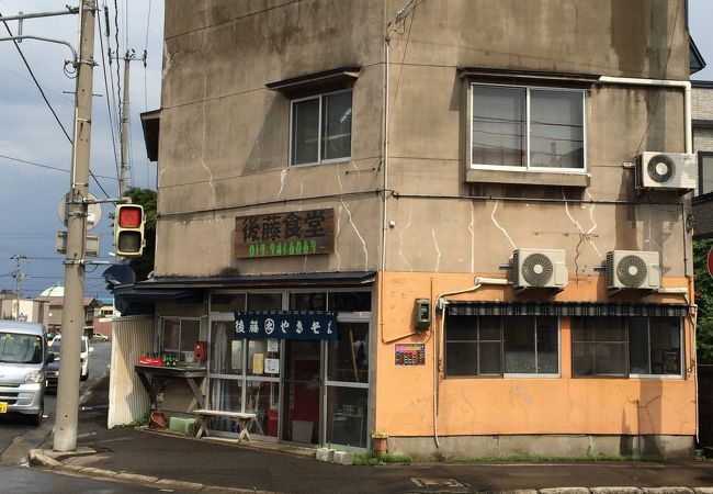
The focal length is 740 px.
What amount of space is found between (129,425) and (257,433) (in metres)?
3.49

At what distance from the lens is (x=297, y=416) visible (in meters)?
13.5

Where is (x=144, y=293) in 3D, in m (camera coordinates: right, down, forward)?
(-4.34, 0.95, 15.17)

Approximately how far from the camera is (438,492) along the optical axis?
984 cm

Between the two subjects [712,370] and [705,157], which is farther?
[705,157]

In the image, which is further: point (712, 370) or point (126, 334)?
point (126, 334)

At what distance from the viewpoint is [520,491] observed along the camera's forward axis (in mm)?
10070

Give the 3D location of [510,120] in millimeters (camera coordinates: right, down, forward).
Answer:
(2682, -2205, 12914)

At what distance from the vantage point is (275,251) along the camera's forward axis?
13.7m

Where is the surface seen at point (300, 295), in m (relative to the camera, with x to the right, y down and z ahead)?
(-1.04, 0.90, 13.71)

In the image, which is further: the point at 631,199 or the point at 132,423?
the point at 132,423

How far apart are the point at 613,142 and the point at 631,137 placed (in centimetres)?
36

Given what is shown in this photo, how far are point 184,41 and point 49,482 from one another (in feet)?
30.9

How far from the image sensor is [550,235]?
12828 mm

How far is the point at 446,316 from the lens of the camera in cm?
1252

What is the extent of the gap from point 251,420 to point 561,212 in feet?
22.6

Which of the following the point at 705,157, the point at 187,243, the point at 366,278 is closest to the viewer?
the point at 366,278

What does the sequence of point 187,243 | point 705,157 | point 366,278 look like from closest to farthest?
point 366,278
point 187,243
point 705,157

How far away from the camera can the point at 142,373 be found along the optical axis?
15.4 metres

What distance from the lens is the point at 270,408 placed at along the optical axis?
13930mm

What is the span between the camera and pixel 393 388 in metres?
12.1

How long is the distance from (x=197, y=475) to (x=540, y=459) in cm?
557

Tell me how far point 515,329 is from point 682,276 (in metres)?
3.24
